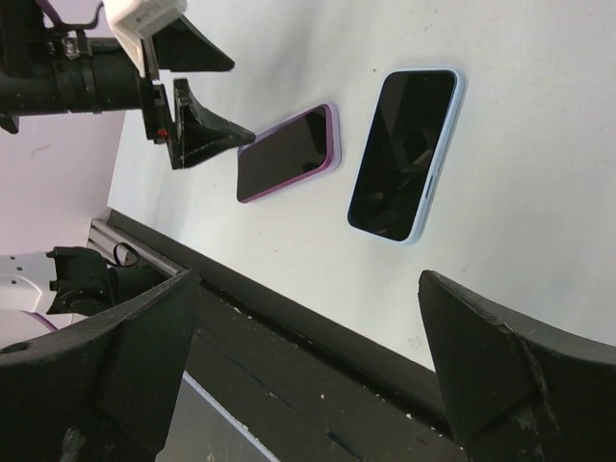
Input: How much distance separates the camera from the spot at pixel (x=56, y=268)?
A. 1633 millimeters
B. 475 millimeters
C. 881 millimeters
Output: B. 475 millimeters
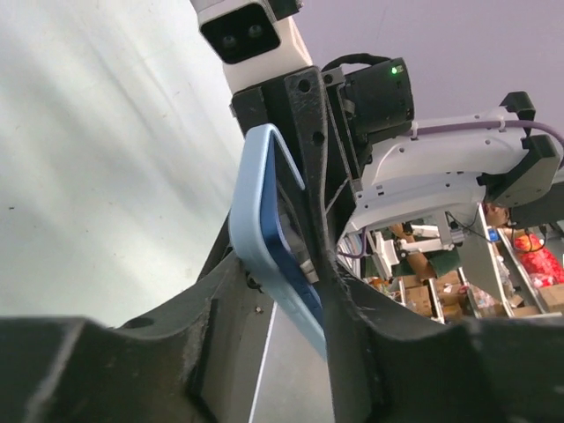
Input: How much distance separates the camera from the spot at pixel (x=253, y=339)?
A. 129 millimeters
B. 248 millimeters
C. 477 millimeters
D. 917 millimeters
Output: C. 477 millimeters
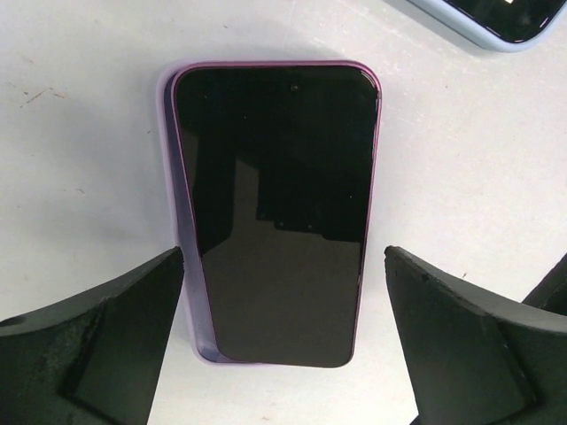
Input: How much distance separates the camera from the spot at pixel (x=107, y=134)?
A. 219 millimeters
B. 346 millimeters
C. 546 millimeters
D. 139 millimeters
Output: D. 139 millimeters
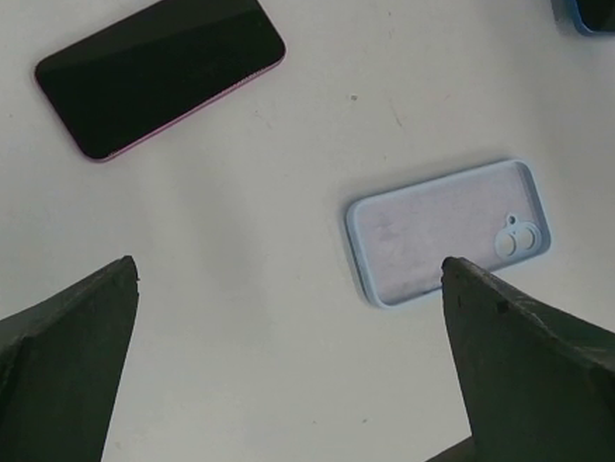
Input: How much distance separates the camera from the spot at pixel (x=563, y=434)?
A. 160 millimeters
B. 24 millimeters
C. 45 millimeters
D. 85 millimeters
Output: D. 85 millimeters
